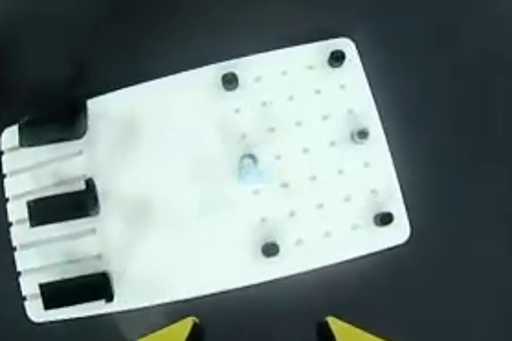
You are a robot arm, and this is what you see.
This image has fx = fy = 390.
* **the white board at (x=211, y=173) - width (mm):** 158
